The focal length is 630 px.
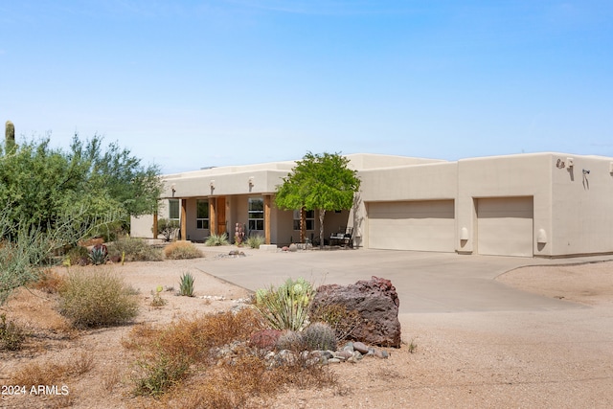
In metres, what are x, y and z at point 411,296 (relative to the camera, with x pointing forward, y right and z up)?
(15.29, 2.57, -2.25)

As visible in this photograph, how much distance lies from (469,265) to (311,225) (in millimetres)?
14473

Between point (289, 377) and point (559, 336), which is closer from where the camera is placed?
point (289, 377)

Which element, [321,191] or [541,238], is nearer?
[541,238]

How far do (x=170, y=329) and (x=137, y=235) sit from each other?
4031cm

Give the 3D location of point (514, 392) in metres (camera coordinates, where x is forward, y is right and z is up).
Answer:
(6.68, 2.23, -2.01)

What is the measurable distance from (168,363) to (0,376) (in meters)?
2.19

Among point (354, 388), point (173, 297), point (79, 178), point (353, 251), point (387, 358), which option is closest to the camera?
point (354, 388)

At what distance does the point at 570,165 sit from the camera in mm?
23469

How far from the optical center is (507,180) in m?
24.3

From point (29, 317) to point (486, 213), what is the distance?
18.9 meters

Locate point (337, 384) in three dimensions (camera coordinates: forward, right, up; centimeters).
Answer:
(672, 33, -194)

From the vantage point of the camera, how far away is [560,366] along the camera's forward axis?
311 inches

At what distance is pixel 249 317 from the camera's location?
357 inches

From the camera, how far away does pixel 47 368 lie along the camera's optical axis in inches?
295

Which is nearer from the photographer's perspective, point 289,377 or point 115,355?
point 289,377

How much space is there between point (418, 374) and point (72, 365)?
13.8ft

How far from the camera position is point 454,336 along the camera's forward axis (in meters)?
9.70

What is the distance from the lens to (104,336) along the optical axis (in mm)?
9734

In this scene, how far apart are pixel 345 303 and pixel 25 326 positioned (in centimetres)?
533

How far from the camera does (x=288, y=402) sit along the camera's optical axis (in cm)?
619

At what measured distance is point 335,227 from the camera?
33969 mm

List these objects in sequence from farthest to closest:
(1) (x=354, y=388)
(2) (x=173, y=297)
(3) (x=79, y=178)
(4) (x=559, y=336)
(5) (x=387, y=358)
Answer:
(3) (x=79, y=178)
(2) (x=173, y=297)
(4) (x=559, y=336)
(5) (x=387, y=358)
(1) (x=354, y=388)
